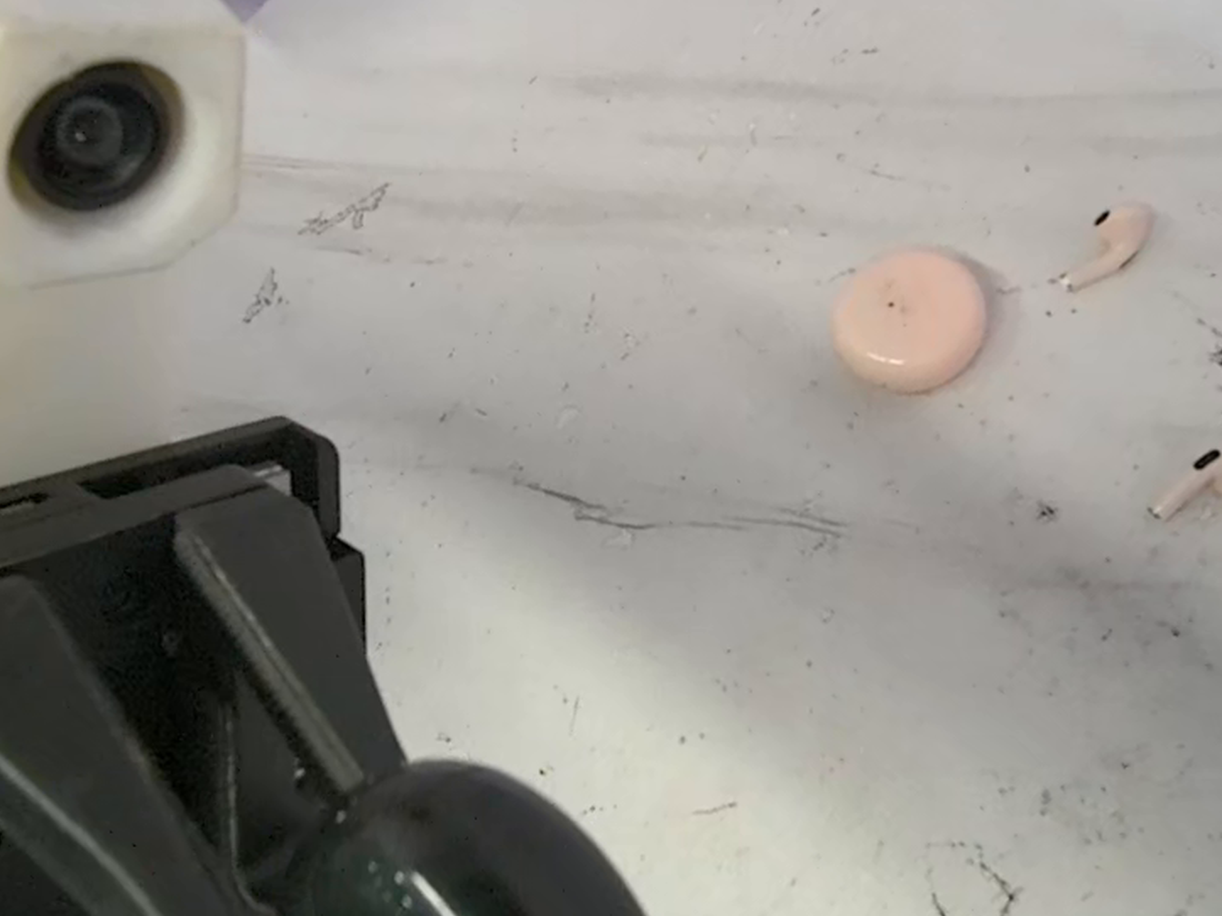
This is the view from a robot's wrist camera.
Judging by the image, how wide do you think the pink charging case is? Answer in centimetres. ~5.0 centimetres
